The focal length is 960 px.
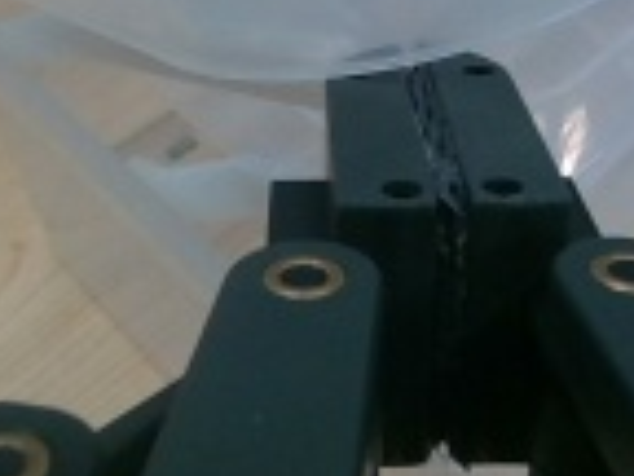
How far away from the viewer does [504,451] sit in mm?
91

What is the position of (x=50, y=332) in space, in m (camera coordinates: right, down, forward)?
(-0.073, 0.025, 0.268)

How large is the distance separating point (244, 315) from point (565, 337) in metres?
0.03

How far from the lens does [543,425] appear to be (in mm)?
85

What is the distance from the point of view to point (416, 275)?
8.7 cm

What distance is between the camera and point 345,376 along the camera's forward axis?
6.8cm

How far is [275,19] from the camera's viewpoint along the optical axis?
11.2cm

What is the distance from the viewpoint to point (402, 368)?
0.09 meters

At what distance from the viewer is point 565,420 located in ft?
0.27

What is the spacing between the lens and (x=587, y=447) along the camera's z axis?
78mm

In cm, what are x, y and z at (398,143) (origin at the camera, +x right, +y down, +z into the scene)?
(0.8, -1.0, 9.5)

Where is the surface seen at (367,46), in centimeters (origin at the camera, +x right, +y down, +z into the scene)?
(0.6, -2.4, 11.6)

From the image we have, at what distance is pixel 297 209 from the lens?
0.10 m

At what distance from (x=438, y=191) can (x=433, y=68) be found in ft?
0.10

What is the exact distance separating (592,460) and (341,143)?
0.123 feet

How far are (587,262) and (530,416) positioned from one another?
0.056ft
